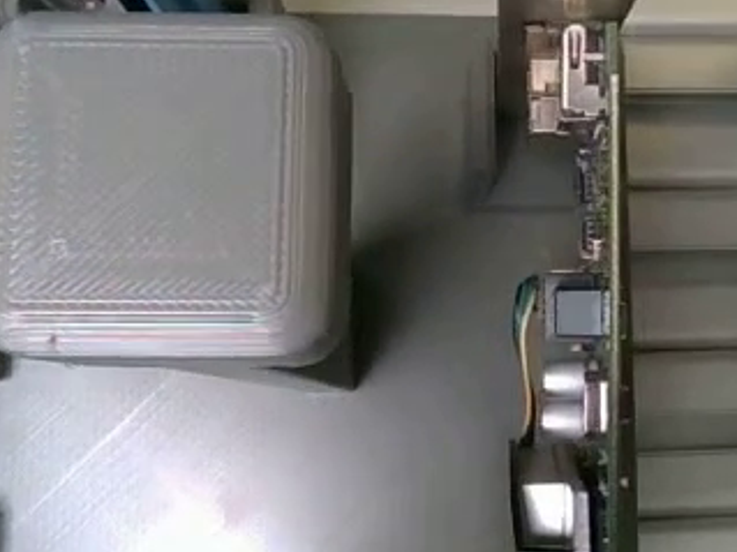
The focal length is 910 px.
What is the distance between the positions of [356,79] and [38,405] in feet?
0.344

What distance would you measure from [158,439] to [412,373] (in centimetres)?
5.9

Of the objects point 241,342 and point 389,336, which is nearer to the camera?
point 241,342

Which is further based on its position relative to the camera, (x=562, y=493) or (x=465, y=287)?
(x=465, y=287)

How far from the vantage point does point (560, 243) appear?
0.699 feet

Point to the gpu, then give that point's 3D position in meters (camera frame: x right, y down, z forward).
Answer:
[599, 419], at (0.033, 0.020, 0.126)

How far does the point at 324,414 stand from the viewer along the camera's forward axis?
0.210 meters

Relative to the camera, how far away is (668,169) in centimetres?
21.7

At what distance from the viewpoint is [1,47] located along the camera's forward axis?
7.8 cm

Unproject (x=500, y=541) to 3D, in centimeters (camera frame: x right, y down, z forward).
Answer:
(3.0, 6.0, 20.3)

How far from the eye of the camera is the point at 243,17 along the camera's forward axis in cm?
7.6

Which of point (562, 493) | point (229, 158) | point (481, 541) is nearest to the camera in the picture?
point (229, 158)

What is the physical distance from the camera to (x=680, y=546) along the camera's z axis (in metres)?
0.205

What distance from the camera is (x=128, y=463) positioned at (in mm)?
212

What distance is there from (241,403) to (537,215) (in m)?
0.081

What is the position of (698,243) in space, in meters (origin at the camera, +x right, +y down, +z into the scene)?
(0.081, -0.008, 0.214)

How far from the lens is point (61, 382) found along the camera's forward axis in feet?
0.706

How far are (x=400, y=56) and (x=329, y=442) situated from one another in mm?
94
